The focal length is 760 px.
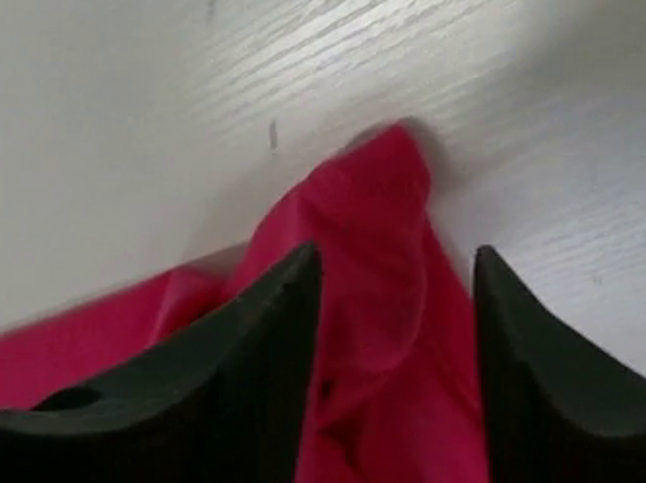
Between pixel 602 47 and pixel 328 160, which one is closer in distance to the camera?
pixel 602 47

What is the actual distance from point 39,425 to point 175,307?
16.8 centimetres

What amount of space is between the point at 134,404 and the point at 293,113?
0.418ft

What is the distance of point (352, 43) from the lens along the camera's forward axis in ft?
0.59

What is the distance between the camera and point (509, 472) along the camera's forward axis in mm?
90

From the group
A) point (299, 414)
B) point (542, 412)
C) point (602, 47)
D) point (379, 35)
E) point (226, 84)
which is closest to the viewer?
point (542, 412)

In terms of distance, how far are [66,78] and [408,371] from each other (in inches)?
4.97

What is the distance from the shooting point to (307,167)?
204 millimetres

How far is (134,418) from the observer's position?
0.242 ft

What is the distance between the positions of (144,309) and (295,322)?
0.14m

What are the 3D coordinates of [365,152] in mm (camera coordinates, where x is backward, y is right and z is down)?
(-185, 11, -22)

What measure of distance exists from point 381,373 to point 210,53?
0.09 meters

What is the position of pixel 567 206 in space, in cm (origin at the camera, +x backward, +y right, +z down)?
(-18.0, 5.9, -0.8)

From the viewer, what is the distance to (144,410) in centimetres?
7.7

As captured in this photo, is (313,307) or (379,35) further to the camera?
(379,35)

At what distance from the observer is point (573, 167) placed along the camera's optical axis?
0.571 feet

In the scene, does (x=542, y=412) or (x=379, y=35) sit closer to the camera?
(x=542, y=412)

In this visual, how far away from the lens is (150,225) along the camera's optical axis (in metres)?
0.24

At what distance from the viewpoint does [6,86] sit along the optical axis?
0.761 feet

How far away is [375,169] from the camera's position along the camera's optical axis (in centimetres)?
18.3

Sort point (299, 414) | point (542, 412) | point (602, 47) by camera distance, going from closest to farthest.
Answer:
point (542, 412) < point (299, 414) < point (602, 47)

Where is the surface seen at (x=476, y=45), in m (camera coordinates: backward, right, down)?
(-0.168, 0.035, -0.045)

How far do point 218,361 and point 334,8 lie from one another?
110mm
